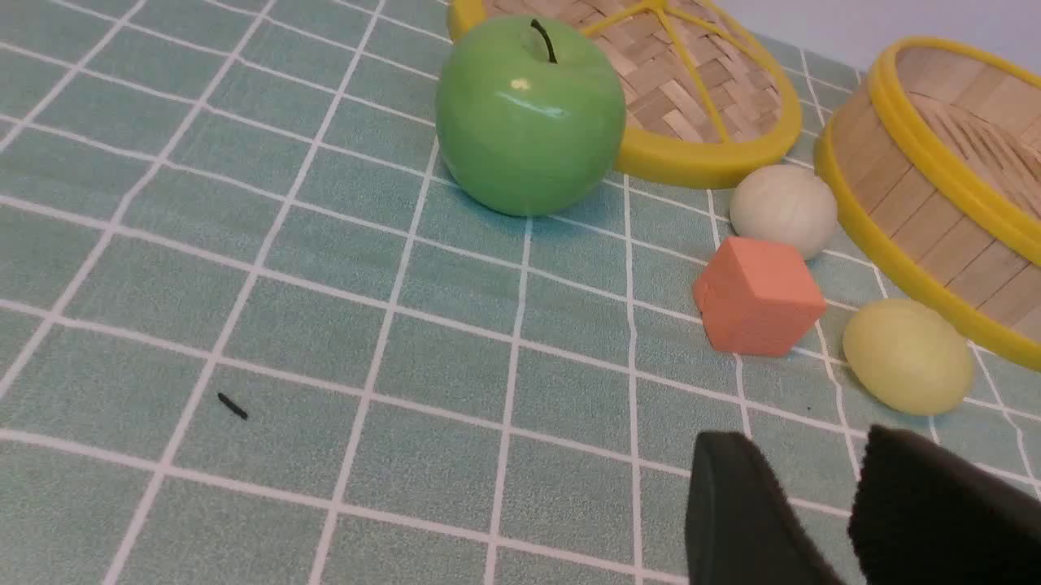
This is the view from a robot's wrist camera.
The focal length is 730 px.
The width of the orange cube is 6 cm.
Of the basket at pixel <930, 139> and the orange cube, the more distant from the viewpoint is the basket.
